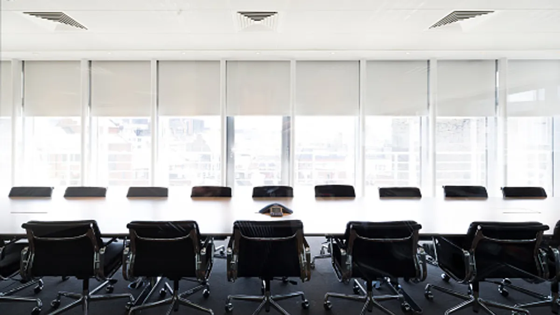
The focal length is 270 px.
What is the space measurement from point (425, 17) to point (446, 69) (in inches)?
85.6

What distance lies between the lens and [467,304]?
2262mm

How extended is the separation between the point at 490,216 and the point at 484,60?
397cm

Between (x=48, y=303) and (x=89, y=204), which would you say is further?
(x=89, y=204)

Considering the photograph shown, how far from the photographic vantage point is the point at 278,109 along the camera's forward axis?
5.14 m

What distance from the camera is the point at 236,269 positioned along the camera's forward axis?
2.06 m

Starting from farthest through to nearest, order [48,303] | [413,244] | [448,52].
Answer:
[448,52]
[48,303]
[413,244]

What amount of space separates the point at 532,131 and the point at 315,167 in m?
4.18

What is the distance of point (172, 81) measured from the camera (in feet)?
17.0

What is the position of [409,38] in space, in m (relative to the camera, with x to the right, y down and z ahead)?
(1.93, -1.78, 4.10)

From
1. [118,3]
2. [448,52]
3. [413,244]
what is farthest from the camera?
[448,52]

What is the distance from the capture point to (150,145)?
513cm

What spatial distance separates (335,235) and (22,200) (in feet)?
12.3

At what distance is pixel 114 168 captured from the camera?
5.24 metres

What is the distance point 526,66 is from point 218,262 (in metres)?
6.44

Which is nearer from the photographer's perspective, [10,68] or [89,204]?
[89,204]

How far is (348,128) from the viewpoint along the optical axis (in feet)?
17.3

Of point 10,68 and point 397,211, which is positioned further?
point 10,68

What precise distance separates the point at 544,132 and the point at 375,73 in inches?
137

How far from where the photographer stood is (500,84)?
514cm

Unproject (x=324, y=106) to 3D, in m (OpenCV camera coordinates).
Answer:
(0.84, -0.96, 5.18)

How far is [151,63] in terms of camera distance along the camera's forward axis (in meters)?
5.08

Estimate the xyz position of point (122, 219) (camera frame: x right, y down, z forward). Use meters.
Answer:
(-1.39, 0.55, 2.42)
